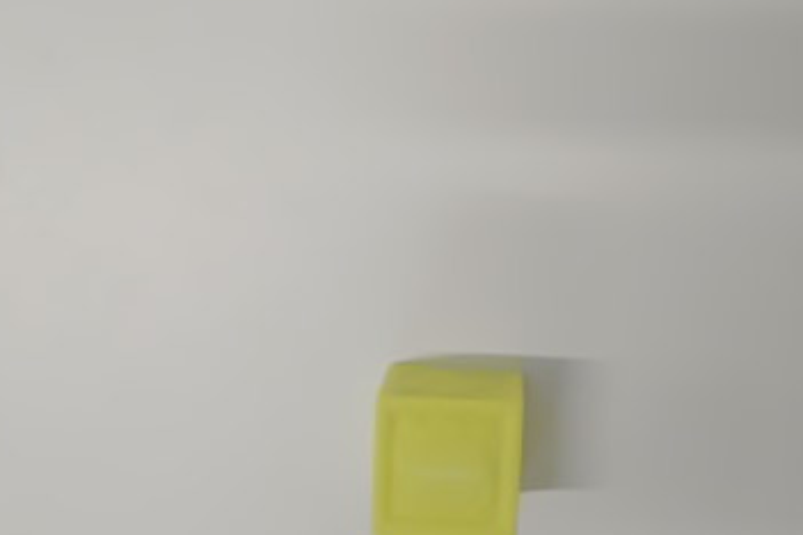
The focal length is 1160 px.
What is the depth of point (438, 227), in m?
0.455
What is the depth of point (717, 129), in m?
0.447
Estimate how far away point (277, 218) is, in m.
0.455
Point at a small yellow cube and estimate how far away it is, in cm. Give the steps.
Pixel: (447, 437)
Endpoints: (376, 450), (520, 457)
Span in the image = √((520 − 376)² + (457 − 450)²) = 144 px
True span ≈ 5.3 cm
Distance = focal length × true span / span in the image = 1160 × 5.3 / 144 = 42.7 cm
